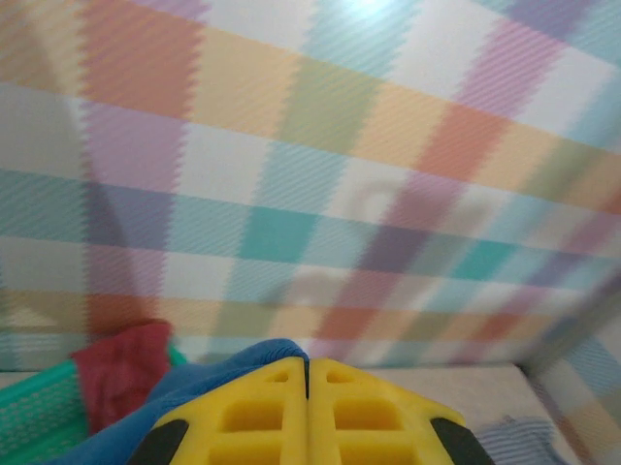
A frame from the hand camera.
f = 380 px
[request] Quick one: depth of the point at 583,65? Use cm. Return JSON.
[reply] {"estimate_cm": 41.5}
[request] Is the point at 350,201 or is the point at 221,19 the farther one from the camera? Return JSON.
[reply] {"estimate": "point at 350,201"}
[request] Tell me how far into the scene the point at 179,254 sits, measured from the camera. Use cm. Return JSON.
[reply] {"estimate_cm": 47.6}
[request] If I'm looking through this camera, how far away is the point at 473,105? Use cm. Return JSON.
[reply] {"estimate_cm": 41.9}
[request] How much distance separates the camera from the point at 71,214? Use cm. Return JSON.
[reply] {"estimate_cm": 40.5}
